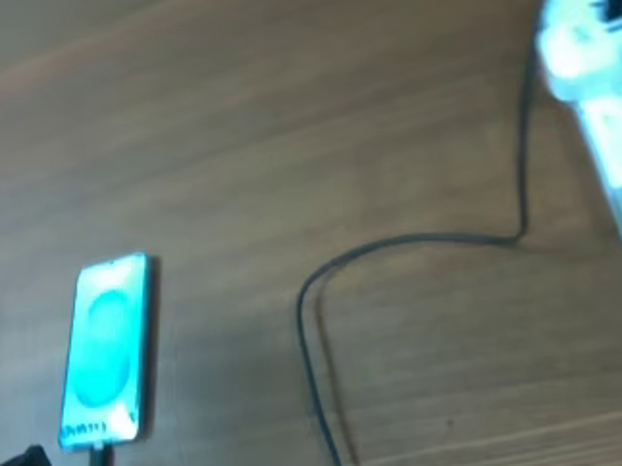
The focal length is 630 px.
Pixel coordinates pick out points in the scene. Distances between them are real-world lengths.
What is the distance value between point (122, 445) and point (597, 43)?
0.41 metres

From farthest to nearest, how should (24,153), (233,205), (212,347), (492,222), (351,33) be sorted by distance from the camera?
(24,153), (351,33), (233,205), (212,347), (492,222)

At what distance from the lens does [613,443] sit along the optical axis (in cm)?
32.4

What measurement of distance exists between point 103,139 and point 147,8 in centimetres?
16.8

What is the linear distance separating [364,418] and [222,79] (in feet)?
1.12

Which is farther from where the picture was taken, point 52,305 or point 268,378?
point 52,305

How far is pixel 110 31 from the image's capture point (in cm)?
68.7

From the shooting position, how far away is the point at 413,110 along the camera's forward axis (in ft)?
1.59

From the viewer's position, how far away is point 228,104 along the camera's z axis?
56.6cm

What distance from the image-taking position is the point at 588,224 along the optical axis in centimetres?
38.7

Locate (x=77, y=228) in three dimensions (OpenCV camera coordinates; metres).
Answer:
(-0.203, -0.004, 0.564)

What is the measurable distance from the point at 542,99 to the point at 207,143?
279mm

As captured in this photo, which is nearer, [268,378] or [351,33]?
[268,378]

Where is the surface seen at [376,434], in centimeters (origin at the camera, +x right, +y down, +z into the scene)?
(4.1, 12.4, 37.7)

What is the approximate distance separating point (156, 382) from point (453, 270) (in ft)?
0.74

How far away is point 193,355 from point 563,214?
0.900 feet

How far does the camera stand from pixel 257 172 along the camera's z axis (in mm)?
515

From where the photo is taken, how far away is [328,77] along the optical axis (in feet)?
1.75

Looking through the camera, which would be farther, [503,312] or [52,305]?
[52,305]

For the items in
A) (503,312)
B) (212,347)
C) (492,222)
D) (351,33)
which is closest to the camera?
(503,312)

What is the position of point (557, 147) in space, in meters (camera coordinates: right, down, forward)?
(0.170, -0.059, 0.421)

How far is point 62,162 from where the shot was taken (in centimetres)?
61.4

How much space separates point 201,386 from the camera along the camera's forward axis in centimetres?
44.1
